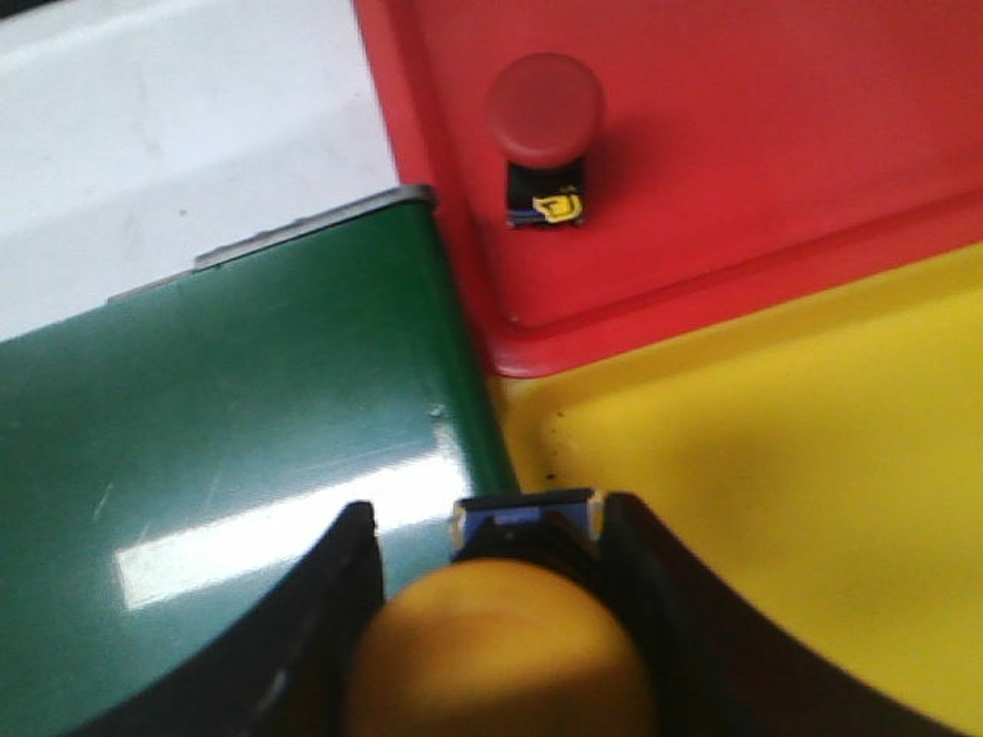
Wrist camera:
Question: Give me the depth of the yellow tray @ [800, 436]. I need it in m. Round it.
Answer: It's roughly 0.29 m from the lens.

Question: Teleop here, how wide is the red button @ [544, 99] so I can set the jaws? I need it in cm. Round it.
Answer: I'd put it at 4 cm.

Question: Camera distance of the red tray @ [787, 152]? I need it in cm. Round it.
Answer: Roughly 31 cm from the viewpoint.

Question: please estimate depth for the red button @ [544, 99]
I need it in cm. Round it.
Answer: That's 24 cm.

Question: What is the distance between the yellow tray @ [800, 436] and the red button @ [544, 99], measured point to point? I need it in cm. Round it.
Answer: About 16 cm apart.

